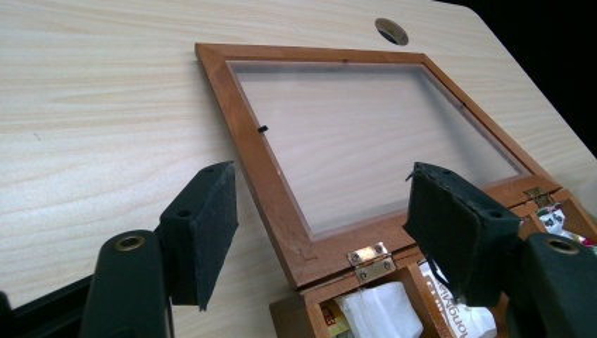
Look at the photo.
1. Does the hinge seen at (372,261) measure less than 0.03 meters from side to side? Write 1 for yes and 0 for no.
1
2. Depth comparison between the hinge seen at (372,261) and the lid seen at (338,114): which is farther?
lid
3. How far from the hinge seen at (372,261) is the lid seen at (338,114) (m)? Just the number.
0.152
